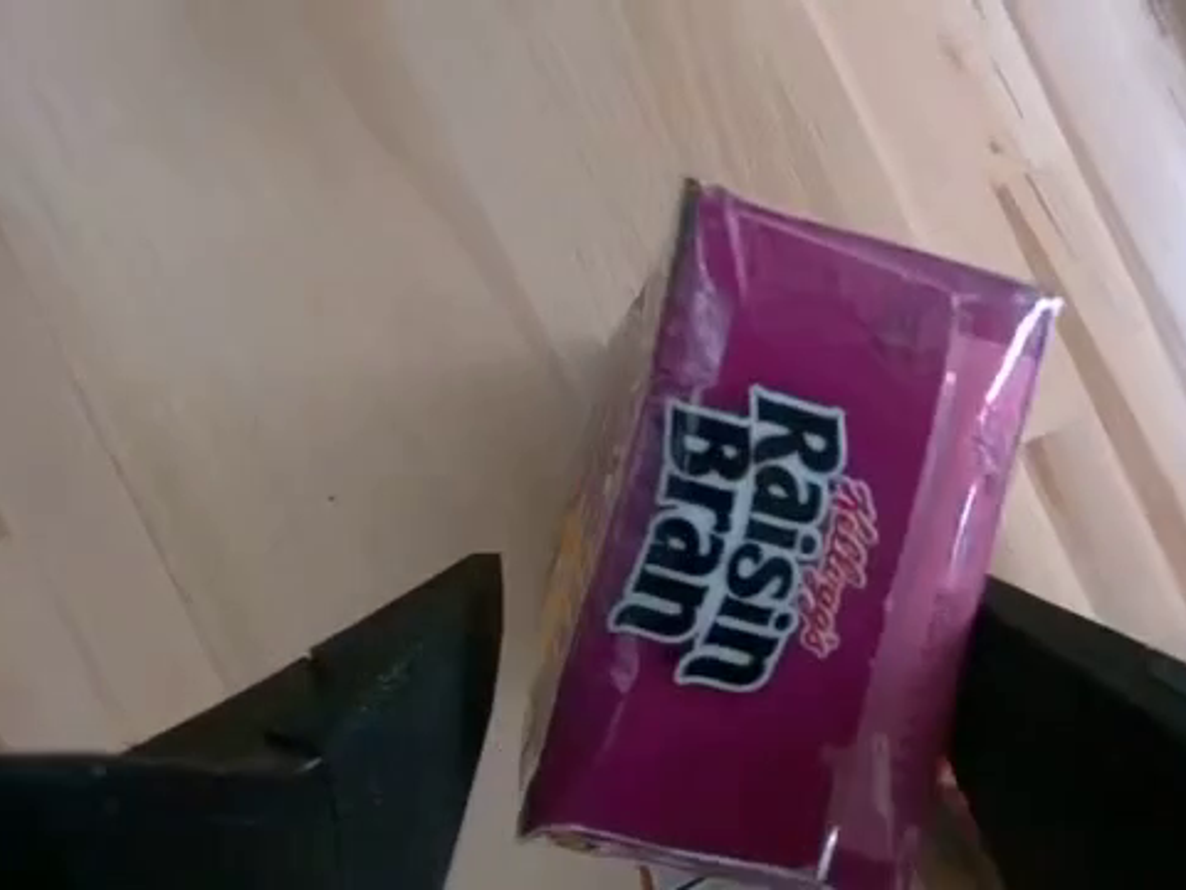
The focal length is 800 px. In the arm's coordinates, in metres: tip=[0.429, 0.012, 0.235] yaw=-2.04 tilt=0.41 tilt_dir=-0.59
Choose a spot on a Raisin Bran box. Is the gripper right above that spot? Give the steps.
Raisin Bran box: pixel (782, 582)
Where the gripper would land: (712, 581)
Offset right in the image: about 0.004 m
Offset up in the image: about 0.003 m
Image right, in the arm's axes = (cos(yaw), sin(yaw)) = (cos(-2.04), sin(-2.04)) = (-0.452, -0.892)
Image up, in the arm's axes = (-sin(yaw), cos(yaw)) = (0.892, -0.452)
Move = offset right * image right + offset up * image up = 0.004 * (-0.452, -0.892) + 0.003 * (0.892, -0.452) = (0.001, -0.005) m
New position = tip + move = (0.429, 0.012) + (0.001, -0.005) = (0.430, 0.007) m
Distance to move = sqrt(0.001^2 + (-0.005)^2) = 0.005 m
Lined up (within 0.02 m)? 0.005 < 0.02, so yes
